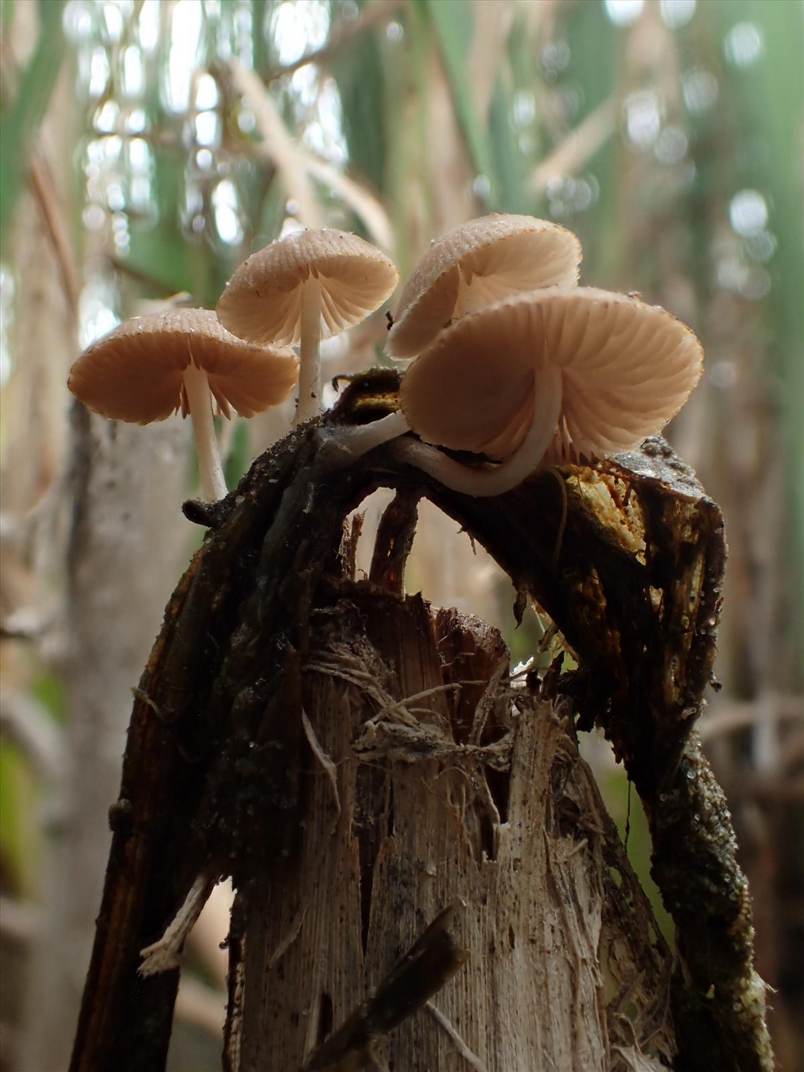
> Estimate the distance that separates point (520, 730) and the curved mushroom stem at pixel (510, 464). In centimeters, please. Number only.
1
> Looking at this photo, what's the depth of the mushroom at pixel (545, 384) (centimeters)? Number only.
4
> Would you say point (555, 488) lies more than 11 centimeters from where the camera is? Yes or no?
No
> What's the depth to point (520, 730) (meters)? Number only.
0.04
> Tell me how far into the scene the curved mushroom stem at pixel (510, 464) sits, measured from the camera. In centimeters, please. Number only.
4
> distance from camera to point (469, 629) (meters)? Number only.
0.05
